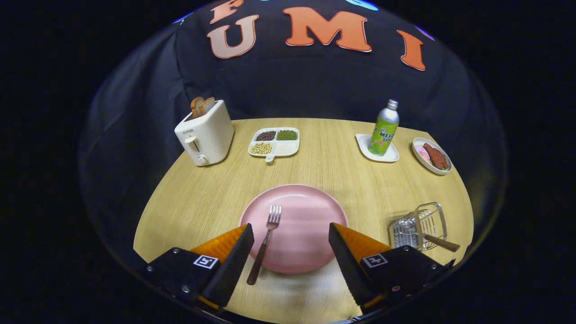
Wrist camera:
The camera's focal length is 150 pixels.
Question: Tell me the distance from the camera to the small white tray at <390, 156>. [cm] Return JSON.
Answer: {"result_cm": 38.8}

Question: Which one is more in the foreground, the cream toaster at <204, 134> or the fork at <265, 241>? Return JSON.
Answer: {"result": "fork"}

Question: Check which of the table at <342, 176> and the pink plate at <305, 225> is farther from the camera. Return JSON.
Answer: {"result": "table"}

Question: The white divided dish at <275, 142> — depth in cm? Return JSON.
Answer: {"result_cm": 44.7}

Question: How far away does the green bottle at <383, 131> sit from the point where this was shot in cm? Return JSON.
Answer: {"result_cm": 32.9}

Question: Depth ordering question: the spot at pixel <290, 232> in front of the spot at pixel <292, 114> relative to the camera? Return JSON.
Answer: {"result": true}

